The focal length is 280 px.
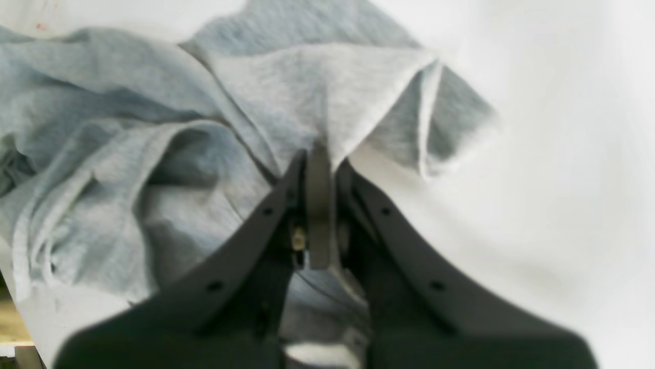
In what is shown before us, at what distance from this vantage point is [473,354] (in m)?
0.04

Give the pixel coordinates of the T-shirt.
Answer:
(327, 92)

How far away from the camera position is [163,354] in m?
0.04
